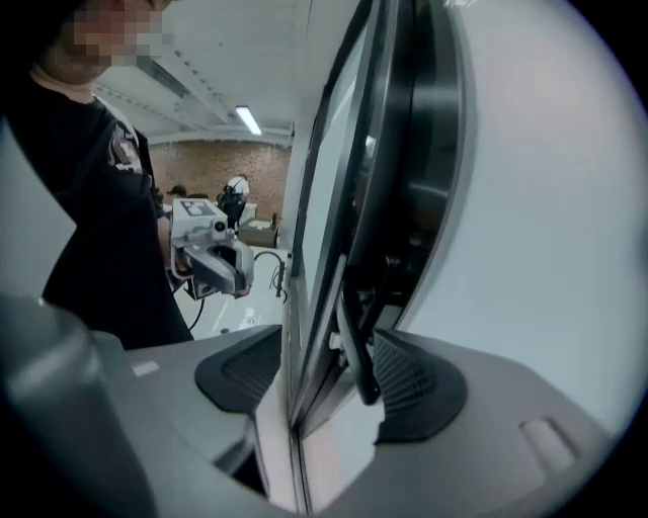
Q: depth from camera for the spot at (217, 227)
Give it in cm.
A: 20.9
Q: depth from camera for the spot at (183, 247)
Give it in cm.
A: 15.6
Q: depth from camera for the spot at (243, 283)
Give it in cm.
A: 15.7
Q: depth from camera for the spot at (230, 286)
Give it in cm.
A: 14.5
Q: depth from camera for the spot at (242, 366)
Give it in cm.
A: 5.6
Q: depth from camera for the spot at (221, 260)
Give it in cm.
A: 16.1
